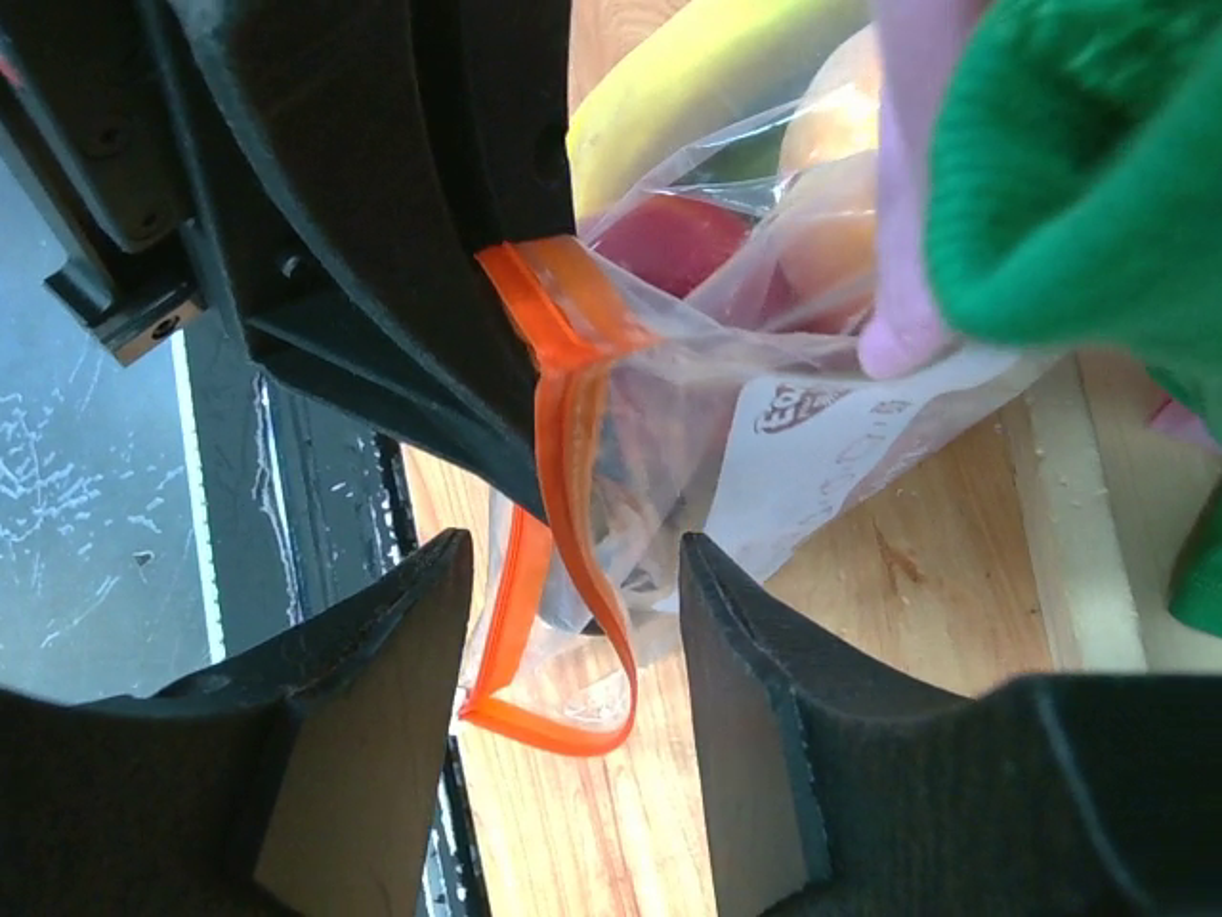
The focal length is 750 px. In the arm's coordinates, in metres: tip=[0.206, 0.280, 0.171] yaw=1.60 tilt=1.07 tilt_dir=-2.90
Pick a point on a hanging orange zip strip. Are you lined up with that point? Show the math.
Hanging orange zip strip: at (566, 449)
Spot straight below the gripper: (731, 564)
Offset right in the image: about 0.014 m, after correcting for the viewing angle (in raw pixels, the point is left of the landing spot)
Offset up in the image: about 0.015 m
Image right, in the arm's axes = (cos(yaw), sin(yaw)) = (cos(1.60), sin(1.60)) = (-0.029, 1.000)
Image up, in the arm's axes = (-sin(yaw), cos(yaw)) = (-1.000, -0.029)
Move = offset right * image right + offset up * image up = 0.014 * (-0.029, 1.000) + 0.015 * (-1.000, -0.029) = (-0.015, 0.014) m
New position = tip + move = (0.206, 0.280) + (-0.015, 0.014) = (0.191, 0.294) m
Length of the move = sqrt((-0.015)^2 + 0.014^2) = 0.021 m
Lined up (within 0.02 m)? 0.021 >= 0.02, so no
